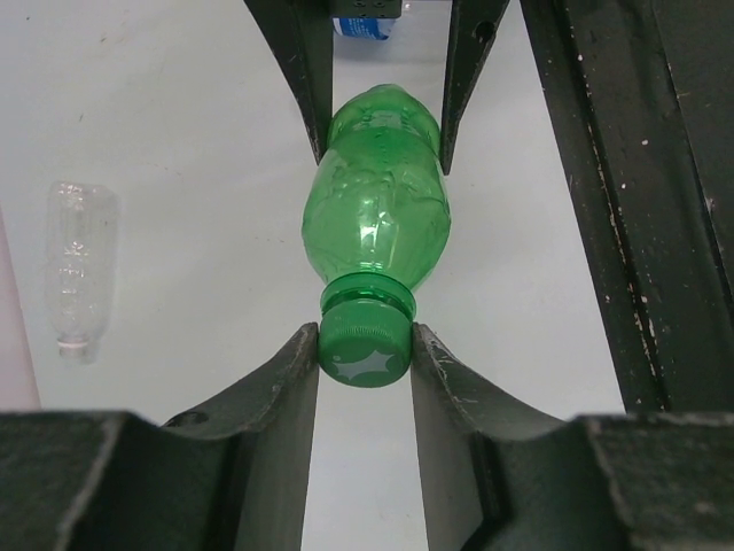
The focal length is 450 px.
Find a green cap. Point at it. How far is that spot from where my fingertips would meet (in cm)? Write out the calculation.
Where the fingertips would meet: at (365, 332), depth ≈ 14.9 cm
Green cap: at (365, 332), depth ≈ 13.7 cm
Forward = object depth - fingertip depth = 13.7 - 14.9 = -1.2 cm
Right of the fingertips ≈ 0.0 cm
Down from the fingertips ≈ -0.1 cm
Straight-line distance = sqrt(forward^2 + right^2 + down^2) = sqrt((-1.2)^2 + 0.0^2 + (-0.1)^2) = 1.2 cm
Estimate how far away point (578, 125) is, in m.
0.388
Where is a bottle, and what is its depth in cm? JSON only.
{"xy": [375, 215], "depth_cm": 16.4}
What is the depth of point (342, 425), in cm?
46.3
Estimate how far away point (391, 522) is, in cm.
44.8
